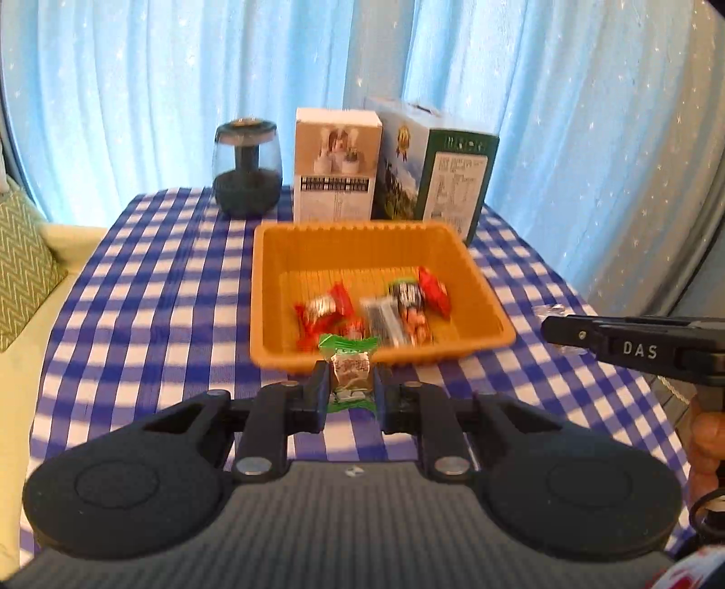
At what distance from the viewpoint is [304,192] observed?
534 mm

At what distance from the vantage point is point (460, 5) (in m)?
0.52

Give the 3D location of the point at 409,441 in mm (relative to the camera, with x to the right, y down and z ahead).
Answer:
(55, 150, 301)

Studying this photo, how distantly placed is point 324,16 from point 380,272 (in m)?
0.64

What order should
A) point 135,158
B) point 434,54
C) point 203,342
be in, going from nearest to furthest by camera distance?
1. point 203,342
2. point 434,54
3. point 135,158

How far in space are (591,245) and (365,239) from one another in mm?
901

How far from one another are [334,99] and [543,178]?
1.952 ft

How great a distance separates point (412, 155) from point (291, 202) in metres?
0.27

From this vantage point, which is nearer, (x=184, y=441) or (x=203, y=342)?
(x=184, y=441)

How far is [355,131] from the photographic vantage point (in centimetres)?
47.8

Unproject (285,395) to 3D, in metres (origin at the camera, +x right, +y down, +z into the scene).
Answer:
(-0.020, 0.031, 0.093)

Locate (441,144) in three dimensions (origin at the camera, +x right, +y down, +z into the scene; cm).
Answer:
(12.3, -19.9, 43.1)

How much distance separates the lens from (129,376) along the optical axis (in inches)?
12.07

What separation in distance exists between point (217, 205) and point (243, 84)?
32.7 centimetres

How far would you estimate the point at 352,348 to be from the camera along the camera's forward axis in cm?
16.1

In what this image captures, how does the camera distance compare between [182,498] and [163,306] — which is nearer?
[182,498]

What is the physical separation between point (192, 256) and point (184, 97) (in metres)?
0.52

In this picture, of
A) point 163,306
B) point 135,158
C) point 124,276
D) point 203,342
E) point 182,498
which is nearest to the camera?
point 182,498

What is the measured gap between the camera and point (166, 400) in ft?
0.97

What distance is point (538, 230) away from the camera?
889 mm

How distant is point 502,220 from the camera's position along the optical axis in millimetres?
673

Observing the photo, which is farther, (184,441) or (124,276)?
(124,276)

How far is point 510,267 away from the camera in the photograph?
53.6cm
